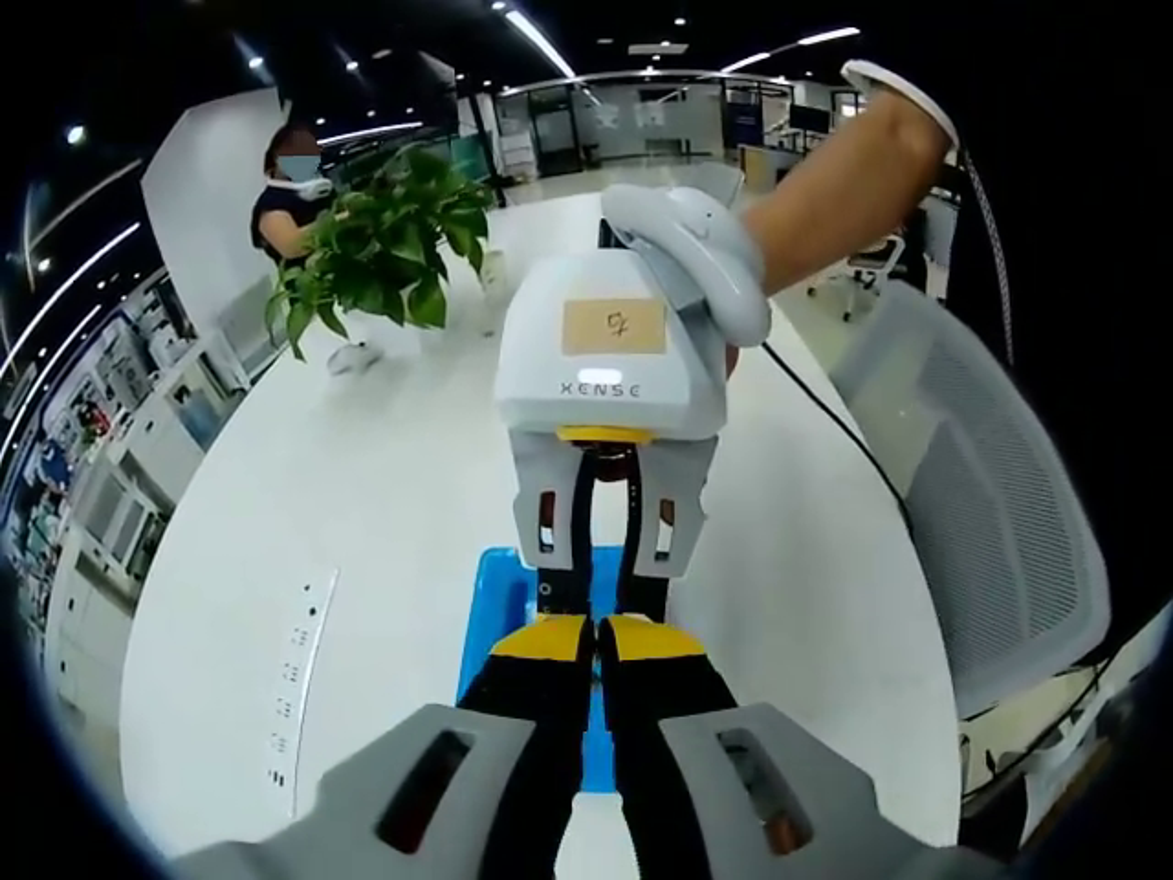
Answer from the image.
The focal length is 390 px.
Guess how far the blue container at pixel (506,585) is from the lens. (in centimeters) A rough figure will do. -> 29 cm, roughly.
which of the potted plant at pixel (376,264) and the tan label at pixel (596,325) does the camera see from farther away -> The potted plant.
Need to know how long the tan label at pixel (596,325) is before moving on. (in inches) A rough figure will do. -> Approximately 1 in.
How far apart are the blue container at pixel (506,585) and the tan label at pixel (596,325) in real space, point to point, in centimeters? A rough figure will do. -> About 25 cm.
